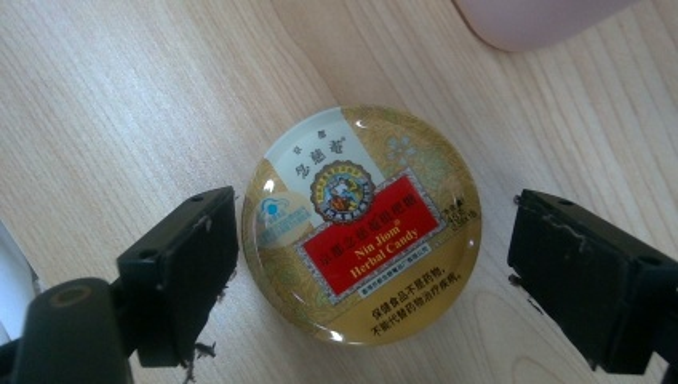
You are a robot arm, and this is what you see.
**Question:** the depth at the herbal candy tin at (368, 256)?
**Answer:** The depth is 101 mm.

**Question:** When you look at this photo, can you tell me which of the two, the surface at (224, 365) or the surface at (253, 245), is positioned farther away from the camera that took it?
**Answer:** the surface at (224, 365)

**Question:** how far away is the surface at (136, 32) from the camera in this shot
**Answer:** Close to 115 mm.

